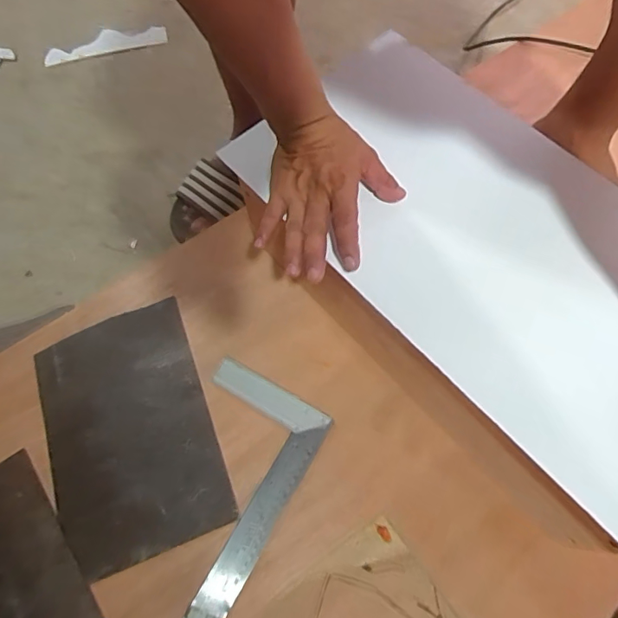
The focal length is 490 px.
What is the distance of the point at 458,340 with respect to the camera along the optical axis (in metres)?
0.45

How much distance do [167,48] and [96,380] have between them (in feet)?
2.32

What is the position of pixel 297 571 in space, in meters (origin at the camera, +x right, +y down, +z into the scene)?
(-0.013, 0.290, 0.538)

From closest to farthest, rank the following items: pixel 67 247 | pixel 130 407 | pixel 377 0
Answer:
pixel 130 407 → pixel 67 247 → pixel 377 0

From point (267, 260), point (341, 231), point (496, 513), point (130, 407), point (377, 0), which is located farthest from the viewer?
point (377, 0)

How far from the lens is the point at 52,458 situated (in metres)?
0.58

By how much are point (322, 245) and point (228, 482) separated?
305mm

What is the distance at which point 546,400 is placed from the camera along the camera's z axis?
426 millimetres

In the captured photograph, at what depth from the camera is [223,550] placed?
53.8 cm

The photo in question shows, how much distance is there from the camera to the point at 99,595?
52.0cm

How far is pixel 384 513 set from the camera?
1.848 feet

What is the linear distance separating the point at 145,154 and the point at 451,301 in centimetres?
68.4

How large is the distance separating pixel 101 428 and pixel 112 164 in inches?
20.86

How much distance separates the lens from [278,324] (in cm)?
65.0

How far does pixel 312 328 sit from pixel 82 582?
1.289 ft

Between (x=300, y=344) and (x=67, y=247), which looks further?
(x=67, y=247)

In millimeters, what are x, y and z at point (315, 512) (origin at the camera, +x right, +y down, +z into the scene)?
(7, 233, 557)

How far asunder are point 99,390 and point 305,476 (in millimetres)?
283

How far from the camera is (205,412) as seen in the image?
604 millimetres

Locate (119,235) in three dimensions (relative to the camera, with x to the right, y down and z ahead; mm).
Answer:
(-317, -123, 817)

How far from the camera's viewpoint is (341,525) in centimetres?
55.8

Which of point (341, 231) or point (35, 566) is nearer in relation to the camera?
point (341, 231)

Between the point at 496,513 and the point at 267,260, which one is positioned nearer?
the point at 496,513
